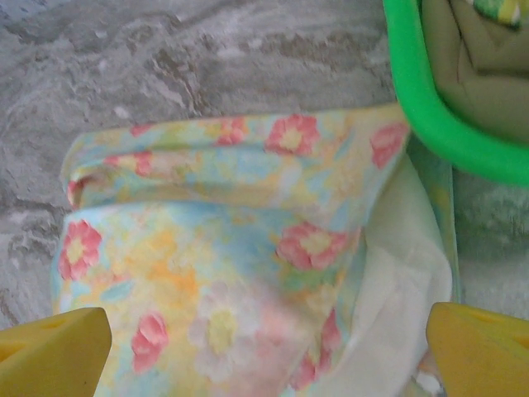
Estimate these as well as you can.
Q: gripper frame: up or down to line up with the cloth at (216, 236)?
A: Down
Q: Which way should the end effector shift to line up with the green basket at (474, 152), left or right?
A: Right
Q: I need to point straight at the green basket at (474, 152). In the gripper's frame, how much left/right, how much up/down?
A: Right: 8.8 cm, then up: 3.2 cm
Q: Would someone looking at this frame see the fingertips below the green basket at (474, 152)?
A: Yes
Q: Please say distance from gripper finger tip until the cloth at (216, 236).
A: 11.8 cm
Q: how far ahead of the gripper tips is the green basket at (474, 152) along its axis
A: 6.1 cm
